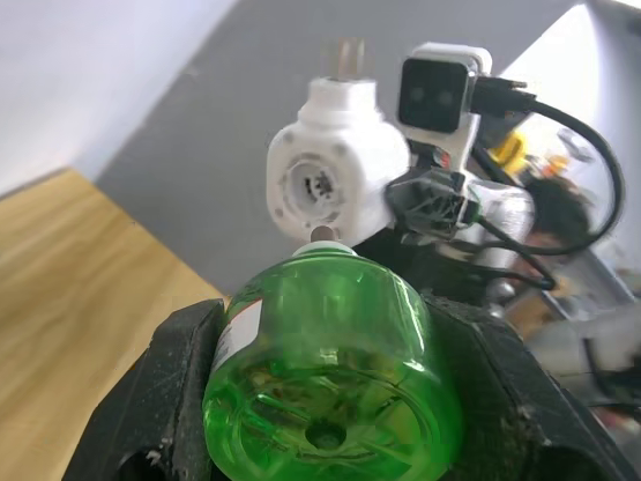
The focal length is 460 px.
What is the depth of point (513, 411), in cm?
6.1
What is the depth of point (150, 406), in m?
0.064
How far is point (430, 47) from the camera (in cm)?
24.9
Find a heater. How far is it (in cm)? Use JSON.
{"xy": [337, 172], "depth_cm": 18.8}
